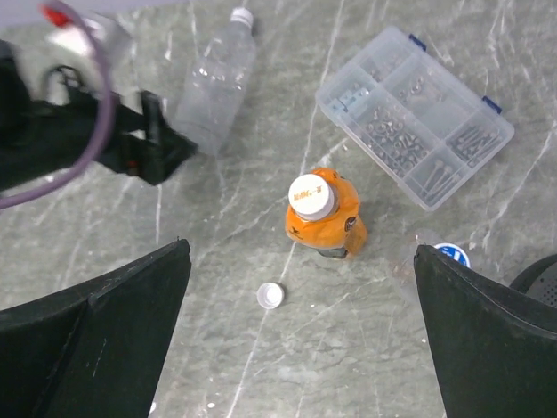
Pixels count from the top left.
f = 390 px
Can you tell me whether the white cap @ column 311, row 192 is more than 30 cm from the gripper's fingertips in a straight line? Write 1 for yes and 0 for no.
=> 0
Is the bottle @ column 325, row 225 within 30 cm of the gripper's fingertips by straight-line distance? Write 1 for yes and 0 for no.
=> 1
